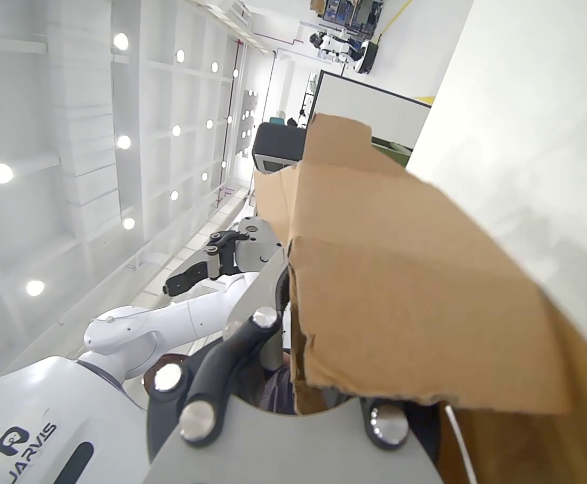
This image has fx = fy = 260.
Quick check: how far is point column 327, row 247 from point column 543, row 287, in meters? about 0.22 m
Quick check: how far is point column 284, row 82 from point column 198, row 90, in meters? about 2.13 m
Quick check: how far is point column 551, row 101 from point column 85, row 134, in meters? about 5.50 m
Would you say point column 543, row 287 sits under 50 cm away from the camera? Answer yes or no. yes
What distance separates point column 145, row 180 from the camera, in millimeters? about 5170 mm
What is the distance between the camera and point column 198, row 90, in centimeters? about 608 cm
